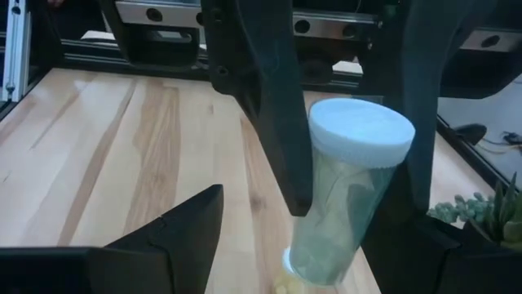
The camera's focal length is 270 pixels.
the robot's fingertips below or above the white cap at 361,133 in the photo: below
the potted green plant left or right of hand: right
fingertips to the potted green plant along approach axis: 12.7 cm
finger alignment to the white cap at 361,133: right 1.4 cm, up 3.7 cm
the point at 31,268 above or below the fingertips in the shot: below
